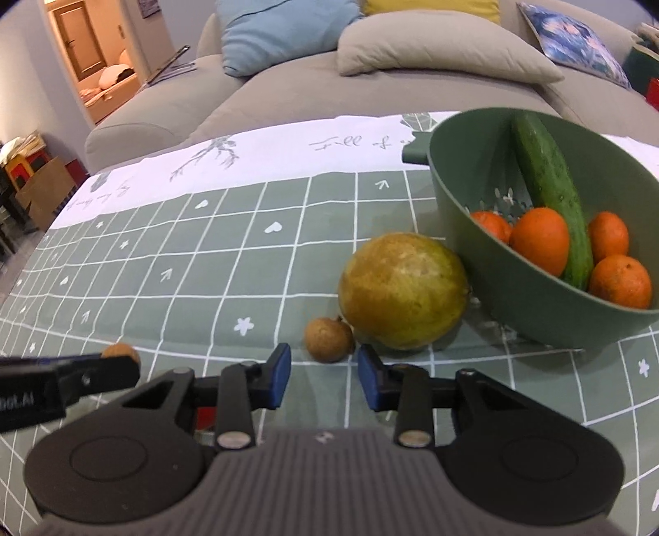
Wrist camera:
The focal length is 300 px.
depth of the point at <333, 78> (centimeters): 51.4
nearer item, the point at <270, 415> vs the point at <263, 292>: point at <270, 415>
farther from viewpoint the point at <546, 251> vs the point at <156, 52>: point at <156, 52>
